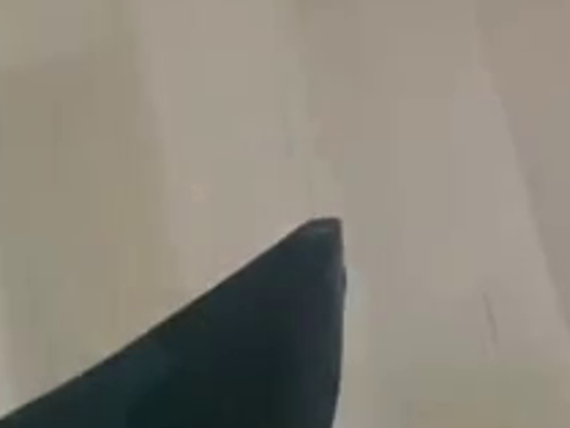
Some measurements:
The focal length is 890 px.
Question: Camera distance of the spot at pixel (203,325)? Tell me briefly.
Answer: Depth: 3.1 inches.

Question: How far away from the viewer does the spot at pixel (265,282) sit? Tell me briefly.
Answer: Roughly 3.5 inches from the viewpoint.

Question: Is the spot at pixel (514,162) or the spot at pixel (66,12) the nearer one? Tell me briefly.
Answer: The spot at pixel (514,162), it seems.

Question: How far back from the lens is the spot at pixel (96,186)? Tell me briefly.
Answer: Approximately 9.9 inches.

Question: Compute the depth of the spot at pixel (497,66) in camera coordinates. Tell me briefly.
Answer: Its depth is about 9.3 inches.

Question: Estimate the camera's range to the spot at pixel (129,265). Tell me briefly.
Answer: The depth is 9.7 inches.

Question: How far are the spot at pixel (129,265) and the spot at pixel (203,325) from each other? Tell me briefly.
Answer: I'd say 6.6 inches.

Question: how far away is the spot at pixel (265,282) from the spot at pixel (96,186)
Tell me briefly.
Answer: About 6.7 inches apart.

